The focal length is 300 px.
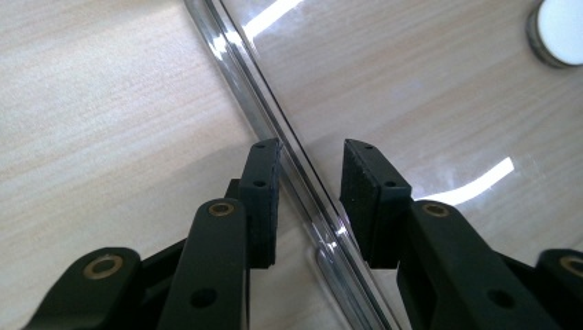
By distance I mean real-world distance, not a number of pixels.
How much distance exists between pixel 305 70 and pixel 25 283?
12.3 centimetres

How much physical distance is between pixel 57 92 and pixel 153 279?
0.08m

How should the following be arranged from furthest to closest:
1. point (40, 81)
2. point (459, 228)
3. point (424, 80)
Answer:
point (424, 80)
point (40, 81)
point (459, 228)

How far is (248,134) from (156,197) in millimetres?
40

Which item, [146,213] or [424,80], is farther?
[424,80]

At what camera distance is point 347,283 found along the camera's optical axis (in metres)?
0.12

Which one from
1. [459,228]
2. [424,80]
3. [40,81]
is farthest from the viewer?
[424,80]

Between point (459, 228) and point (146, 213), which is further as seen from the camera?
point (146, 213)

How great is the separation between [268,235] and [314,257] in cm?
4.1

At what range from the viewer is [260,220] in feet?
0.26

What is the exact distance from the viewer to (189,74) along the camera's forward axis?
11.2cm

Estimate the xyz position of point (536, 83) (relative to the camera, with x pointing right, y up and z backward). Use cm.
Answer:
(11.6, 3.9, -14.0)

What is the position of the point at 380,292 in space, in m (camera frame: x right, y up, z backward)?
(0.035, -0.051, -0.119)

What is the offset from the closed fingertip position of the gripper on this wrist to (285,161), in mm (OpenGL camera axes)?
(-12, 3, -4)

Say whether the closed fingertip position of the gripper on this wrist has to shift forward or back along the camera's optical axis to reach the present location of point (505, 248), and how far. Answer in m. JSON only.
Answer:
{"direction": "forward", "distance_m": 0.019}

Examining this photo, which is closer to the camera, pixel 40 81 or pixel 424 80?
pixel 40 81

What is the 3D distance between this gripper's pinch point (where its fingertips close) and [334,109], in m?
0.03

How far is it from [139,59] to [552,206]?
0.19m

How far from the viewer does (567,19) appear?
0.14 meters

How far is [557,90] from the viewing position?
141 mm

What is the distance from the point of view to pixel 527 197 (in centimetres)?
13.4

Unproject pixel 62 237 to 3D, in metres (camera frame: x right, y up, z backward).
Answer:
(-0.078, -0.024, -0.101)

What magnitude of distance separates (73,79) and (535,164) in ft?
0.64

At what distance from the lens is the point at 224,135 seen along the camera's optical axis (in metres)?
0.11

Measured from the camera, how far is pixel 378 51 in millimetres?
127

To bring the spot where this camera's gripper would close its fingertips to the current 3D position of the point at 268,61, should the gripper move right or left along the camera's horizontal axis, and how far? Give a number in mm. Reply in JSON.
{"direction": "left", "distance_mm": 19}

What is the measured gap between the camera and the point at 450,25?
0.13 metres
